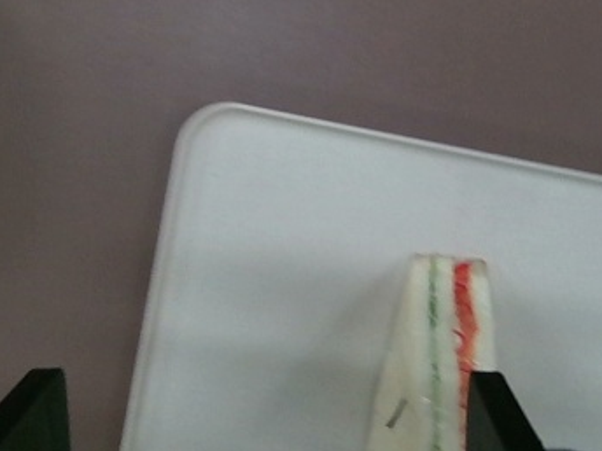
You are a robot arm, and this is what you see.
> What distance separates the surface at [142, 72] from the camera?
0.429 metres
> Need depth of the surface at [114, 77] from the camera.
0.429 metres
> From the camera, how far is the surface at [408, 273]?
0.442 metres
